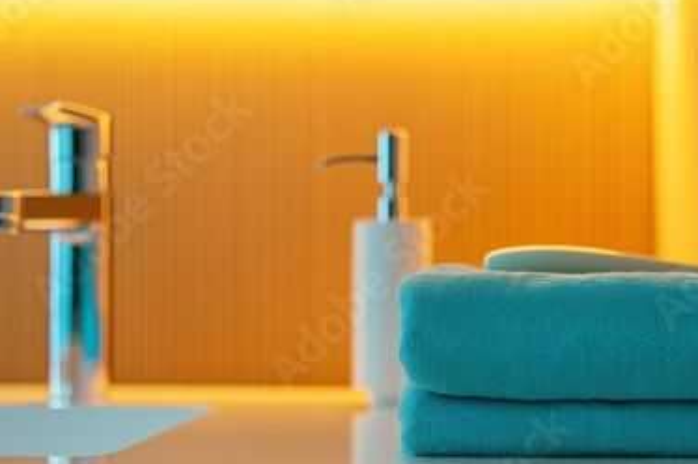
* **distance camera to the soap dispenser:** 1.2m
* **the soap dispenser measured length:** 0.2m
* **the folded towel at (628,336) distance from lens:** 0.9m
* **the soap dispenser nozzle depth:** 1.2m
